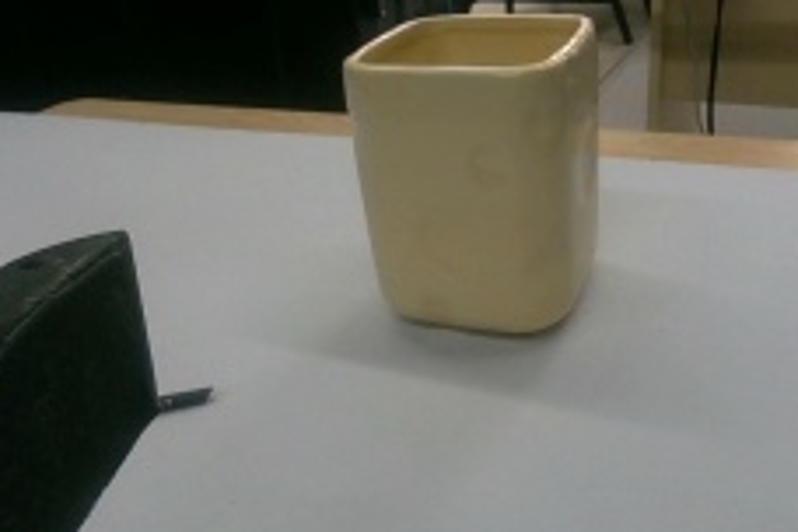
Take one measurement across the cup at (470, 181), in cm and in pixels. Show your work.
Physical size ≈ 13.4 cm
Edge pixels: (470, 15), (470, 327)
Size in the image = 327 - 15 = 312 px
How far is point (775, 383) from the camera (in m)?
0.263
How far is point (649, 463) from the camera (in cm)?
23.7
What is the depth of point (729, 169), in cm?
42.1
